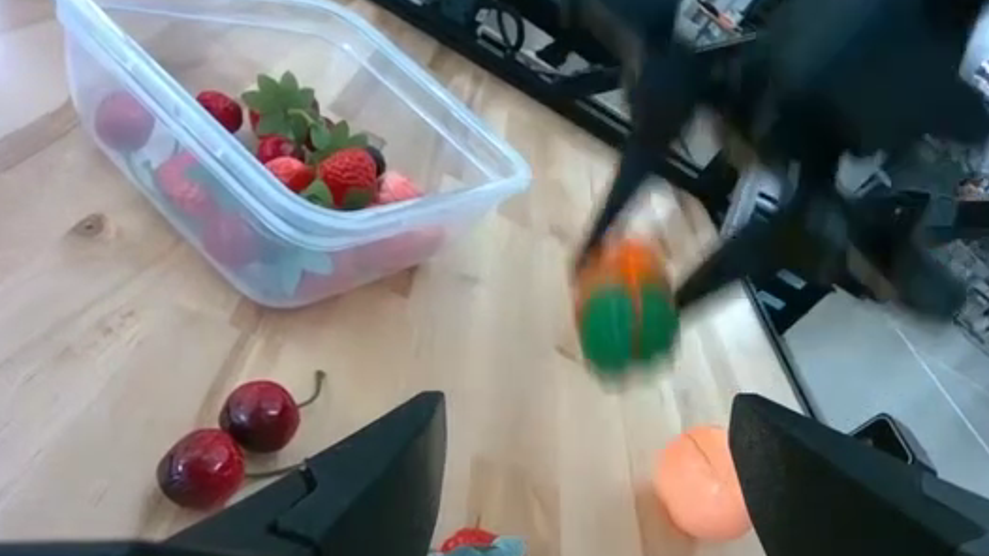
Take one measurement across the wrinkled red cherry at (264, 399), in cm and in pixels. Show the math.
Physical size ~ 2.2 cm
Edges: (243, 386), (299, 420)
Size in pixels = sqrt((299 - 243)**2 + (420 - 386)**2) = 66 px
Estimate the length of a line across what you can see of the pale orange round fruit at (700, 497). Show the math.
Physical size ~ 5.0 cm
Edges: (684, 434), (711, 539)
Size in pixels = sqrt((711 - 684)**2 + (539 - 434)**2) = 108 px
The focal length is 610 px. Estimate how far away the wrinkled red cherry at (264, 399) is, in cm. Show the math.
Distance from the camera = focal length * physical size / size in pixels = 610 * 2.2 / 66 = 20.3 cm
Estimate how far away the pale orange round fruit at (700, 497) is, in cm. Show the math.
Distance from the camera = focal length * physical size / size in pixels = 610 * 5.0 / 108 = 28.2 cm
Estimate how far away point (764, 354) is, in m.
0.546
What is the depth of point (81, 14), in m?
0.224
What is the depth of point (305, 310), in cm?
26.9
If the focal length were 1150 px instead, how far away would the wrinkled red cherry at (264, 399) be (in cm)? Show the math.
Distance from the camera = focal length * physical size / size in pixels = 1150 * 2.2 / 66 = 38.3 cm
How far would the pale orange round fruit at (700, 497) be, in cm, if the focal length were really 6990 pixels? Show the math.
Distance from the camera = focal length * physical size / size in pixels = 6990 * 5.0 / 108 = 323.6 cm
